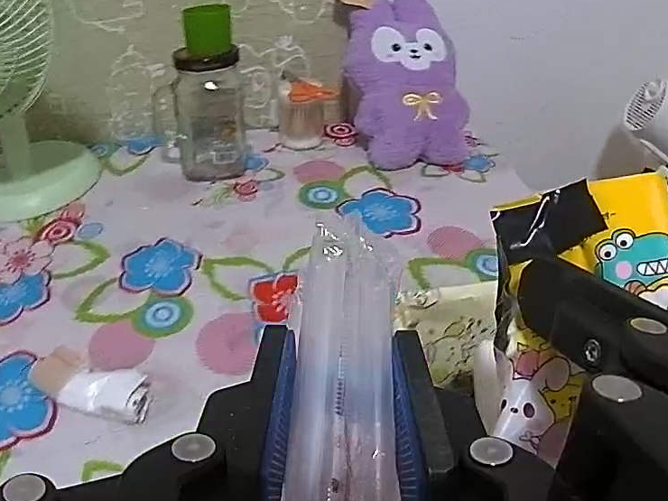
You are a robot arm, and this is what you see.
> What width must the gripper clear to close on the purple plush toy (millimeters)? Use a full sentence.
From the image, the width of the purple plush toy is estimated at 117 millimetres.
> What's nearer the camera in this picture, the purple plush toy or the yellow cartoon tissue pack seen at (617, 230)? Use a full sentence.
Between the purple plush toy and the yellow cartoon tissue pack seen at (617, 230), the one closer to the camera is the yellow cartoon tissue pack.
